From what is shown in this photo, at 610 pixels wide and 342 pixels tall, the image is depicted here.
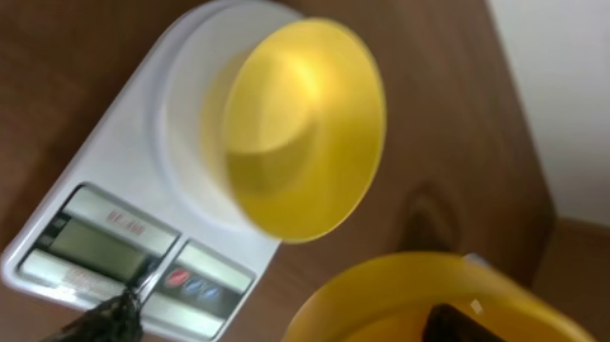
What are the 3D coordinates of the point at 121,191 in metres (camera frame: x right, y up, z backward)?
(-0.099, -0.011, -0.217)

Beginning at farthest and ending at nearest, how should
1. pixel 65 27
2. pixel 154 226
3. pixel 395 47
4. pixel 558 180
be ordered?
1. pixel 558 180
2. pixel 395 47
3. pixel 154 226
4. pixel 65 27

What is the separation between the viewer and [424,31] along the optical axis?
430 mm

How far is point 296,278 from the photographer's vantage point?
0.358 meters

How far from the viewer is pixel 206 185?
0.233 m

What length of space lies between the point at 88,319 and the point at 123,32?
194mm

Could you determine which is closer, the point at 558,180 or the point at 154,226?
the point at 154,226

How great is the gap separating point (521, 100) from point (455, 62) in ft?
0.728

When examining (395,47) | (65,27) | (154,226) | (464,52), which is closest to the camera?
(65,27)

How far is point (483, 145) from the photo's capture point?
0.578 metres

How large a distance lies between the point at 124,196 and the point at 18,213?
5.3cm

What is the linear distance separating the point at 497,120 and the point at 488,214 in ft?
0.465

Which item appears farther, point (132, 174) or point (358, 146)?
point (358, 146)

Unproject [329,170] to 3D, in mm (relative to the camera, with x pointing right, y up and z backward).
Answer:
(16, 0, -275)

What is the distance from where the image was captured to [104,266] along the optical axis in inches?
8.75

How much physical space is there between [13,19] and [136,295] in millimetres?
160

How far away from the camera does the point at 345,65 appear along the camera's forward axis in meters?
0.245

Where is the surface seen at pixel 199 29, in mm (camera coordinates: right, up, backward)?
(-57, 77, -221)

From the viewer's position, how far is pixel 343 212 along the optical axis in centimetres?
25.4

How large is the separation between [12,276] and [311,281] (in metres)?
0.237

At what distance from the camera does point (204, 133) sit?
8.53 inches

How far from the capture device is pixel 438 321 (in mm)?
97

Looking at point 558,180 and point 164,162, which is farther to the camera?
point 558,180
